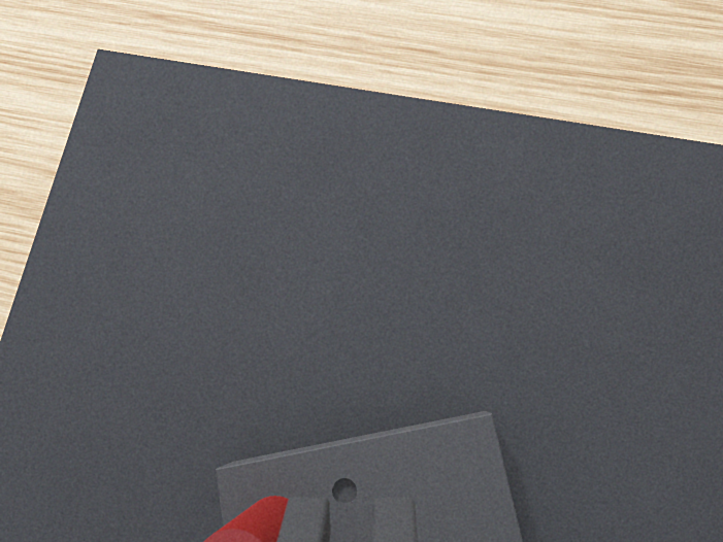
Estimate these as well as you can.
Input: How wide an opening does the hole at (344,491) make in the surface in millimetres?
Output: 10
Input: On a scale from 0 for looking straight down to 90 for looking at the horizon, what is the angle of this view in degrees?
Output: 13
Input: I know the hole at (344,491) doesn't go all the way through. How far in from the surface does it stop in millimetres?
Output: 3
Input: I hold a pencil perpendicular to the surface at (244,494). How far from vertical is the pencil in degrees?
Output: 0
